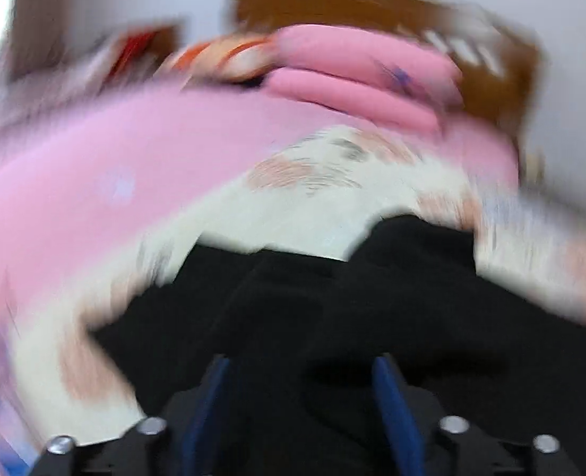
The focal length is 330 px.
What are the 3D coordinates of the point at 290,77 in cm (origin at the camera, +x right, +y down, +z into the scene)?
(-1.3, -61.5, 114.1)

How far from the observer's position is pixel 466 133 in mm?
1122

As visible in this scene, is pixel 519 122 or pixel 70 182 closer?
pixel 70 182

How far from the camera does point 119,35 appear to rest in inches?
93.18

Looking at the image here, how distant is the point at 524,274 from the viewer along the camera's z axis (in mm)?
299

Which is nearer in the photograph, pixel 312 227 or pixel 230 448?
pixel 230 448

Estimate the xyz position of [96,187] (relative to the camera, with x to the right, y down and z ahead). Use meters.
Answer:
(-0.431, -0.124, 0.624)

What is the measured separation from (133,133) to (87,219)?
515 mm

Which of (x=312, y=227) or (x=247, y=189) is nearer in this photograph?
(x=312, y=227)

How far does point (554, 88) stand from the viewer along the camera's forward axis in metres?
1.115

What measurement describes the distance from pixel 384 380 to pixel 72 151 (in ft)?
3.584

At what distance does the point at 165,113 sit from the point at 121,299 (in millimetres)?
1055

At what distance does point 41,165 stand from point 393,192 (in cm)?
99.7

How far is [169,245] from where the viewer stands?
30.9 centimetres

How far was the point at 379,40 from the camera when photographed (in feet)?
3.182

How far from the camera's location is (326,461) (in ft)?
0.420

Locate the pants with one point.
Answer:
[359, 315]

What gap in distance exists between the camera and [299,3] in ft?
4.986

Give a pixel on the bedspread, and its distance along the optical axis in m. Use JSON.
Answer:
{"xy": [306, 181], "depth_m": 0.419}
